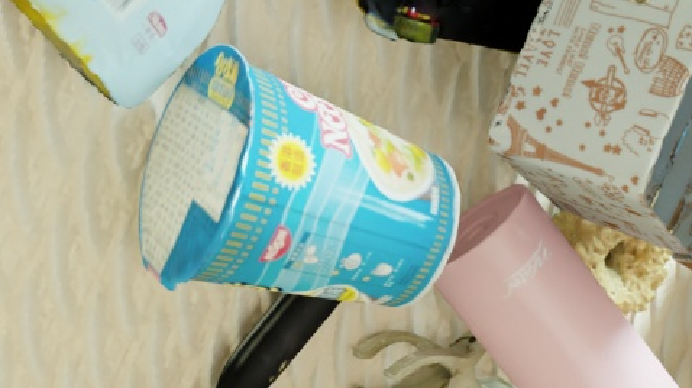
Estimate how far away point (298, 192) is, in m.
0.504
